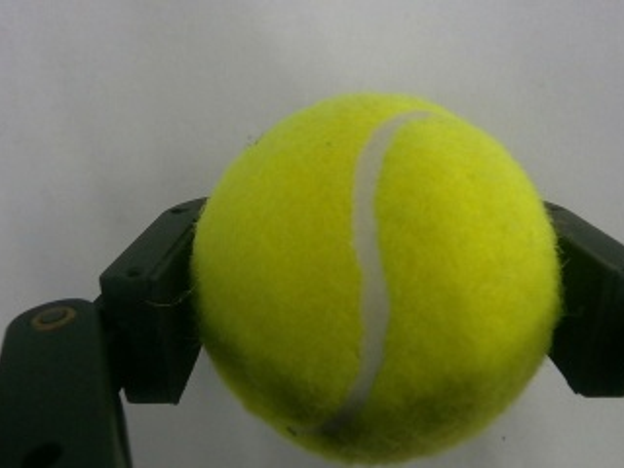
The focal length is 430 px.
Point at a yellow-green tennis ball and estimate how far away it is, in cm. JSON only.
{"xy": [375, 260], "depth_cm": 6.2}
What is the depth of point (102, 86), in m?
0.122
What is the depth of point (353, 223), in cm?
6.3
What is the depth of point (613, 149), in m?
0.119
